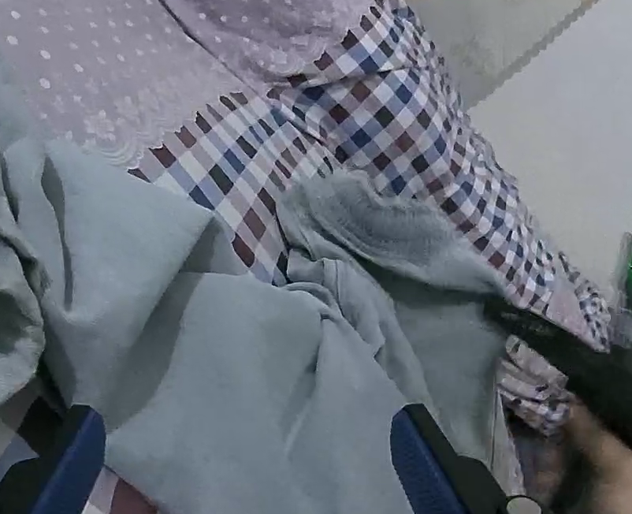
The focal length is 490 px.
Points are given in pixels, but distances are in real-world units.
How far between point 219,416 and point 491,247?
712mm

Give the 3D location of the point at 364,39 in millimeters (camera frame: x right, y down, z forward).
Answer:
(79, -317, 659)

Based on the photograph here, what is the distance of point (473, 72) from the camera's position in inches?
44.78

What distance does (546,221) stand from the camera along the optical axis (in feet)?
4.258

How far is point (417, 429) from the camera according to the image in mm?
102

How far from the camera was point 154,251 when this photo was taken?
7.78 inches

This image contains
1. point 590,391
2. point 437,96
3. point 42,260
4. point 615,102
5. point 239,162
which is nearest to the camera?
point 42,260

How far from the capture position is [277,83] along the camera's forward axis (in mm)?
660

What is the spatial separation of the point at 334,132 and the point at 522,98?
70.8cm

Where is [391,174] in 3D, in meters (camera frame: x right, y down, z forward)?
(0.121, -0.130, 0.758)

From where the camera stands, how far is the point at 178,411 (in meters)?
0.210

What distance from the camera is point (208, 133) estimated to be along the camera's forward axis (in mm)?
453

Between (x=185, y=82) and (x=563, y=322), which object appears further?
(x=563, y=322)

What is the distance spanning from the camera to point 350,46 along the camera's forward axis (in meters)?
0.653

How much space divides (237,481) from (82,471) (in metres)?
0.150

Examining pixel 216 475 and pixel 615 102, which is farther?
pixel 615 102

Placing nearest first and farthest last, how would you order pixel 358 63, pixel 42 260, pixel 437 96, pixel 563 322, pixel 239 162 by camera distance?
pixel 42 260 < pixel 239 162 < pixel 358 63 < pixel 437 96 < pixel 563 322

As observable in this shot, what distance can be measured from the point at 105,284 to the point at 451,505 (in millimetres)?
145

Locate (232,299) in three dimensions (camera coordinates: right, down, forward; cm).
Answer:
(-4.1, 2.1, 23.9)

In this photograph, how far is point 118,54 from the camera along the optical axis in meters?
0.390

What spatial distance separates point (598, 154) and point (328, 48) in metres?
0.958

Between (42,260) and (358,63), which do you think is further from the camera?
(358,63)

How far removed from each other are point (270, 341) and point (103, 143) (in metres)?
0.185
